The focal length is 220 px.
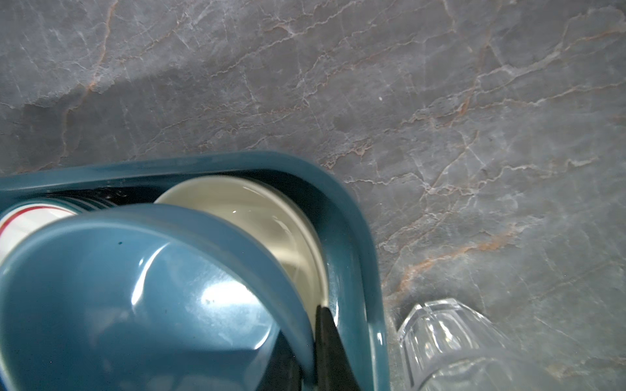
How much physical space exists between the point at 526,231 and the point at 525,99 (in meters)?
0.080

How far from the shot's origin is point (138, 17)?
7.00 inches

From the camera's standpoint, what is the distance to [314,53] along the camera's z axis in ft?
0.513

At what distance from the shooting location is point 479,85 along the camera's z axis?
140mm

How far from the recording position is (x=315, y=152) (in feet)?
0.541

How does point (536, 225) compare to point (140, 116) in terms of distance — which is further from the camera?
point (140, 116)

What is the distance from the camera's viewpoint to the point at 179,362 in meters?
0.112

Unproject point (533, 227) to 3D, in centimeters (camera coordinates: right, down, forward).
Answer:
(15.0, 2.1, 14.4)

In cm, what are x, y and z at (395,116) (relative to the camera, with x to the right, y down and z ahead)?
(6.2, -5.0, 15.2)

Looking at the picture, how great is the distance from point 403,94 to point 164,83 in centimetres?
18.7

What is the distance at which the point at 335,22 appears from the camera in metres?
0.151

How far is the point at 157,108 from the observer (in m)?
0.185

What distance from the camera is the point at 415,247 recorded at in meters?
0.160

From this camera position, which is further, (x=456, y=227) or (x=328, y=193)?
(x=456, y=227)

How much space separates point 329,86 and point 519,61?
0.117m

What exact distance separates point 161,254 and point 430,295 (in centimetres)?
17.7

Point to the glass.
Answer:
(450, 341)
